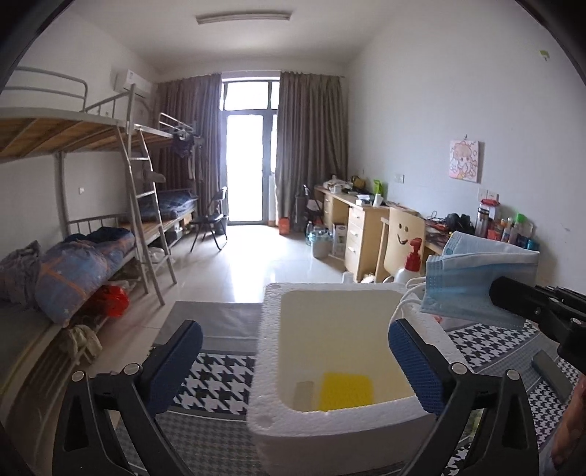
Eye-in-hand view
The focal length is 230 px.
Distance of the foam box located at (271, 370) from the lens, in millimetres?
Approximately 142 mm.

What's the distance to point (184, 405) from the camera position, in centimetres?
Around 23.4 cm.

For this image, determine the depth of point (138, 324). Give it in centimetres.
Approximately 131.3 cm.

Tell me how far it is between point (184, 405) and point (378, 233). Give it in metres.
About 1.819 m.

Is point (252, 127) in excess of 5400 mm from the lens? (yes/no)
No

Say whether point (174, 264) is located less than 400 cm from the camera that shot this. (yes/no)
Yes

